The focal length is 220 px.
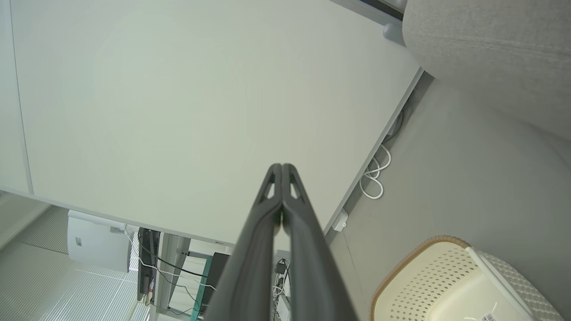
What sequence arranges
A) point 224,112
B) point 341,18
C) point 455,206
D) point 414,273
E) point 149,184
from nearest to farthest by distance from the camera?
point 414,273 → point 455,206 → point 341,18 → point 224,112 → point 149,184

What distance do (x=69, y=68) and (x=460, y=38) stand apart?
0.901 m

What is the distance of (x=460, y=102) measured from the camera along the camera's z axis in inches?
22.85

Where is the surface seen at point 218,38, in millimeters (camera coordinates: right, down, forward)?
(-180, -335, 594)

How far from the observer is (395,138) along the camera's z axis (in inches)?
31.28

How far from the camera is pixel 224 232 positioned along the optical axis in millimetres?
941

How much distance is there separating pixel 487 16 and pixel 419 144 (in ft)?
1.796

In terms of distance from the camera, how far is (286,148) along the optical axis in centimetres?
76.5

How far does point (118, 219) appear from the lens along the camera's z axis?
0.866m

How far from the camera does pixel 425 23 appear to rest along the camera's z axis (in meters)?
0.293

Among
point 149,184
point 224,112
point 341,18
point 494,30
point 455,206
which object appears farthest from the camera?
point 149,184

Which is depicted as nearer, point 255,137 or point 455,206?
point 455,206

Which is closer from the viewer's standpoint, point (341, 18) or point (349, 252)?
point (341, 18)

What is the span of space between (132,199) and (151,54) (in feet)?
1.814

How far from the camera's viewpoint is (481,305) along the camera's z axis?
1.307 ft

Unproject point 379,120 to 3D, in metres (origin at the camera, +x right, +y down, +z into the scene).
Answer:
(0.326, -0.135, 0.738)

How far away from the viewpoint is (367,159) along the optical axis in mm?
805

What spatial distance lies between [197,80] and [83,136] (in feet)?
1.444

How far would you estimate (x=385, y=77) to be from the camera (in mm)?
671

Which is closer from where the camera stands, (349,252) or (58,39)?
(58,39)

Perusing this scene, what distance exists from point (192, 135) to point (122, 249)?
88.0 centimetres

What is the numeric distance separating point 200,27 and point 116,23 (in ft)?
0.729

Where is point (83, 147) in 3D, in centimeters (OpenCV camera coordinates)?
(-68.1, -4.3, 71.6)
